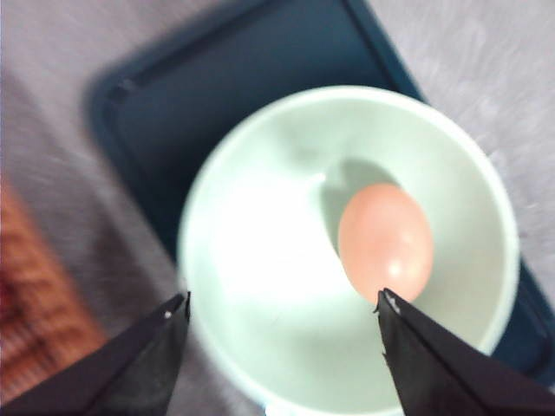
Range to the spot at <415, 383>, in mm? 99 mm
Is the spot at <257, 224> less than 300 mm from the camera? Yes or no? Yes
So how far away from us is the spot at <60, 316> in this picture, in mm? 176 mm
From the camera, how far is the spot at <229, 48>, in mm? 221 mm
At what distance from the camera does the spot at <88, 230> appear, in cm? 21.3 cm
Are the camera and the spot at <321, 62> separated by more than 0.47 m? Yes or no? No
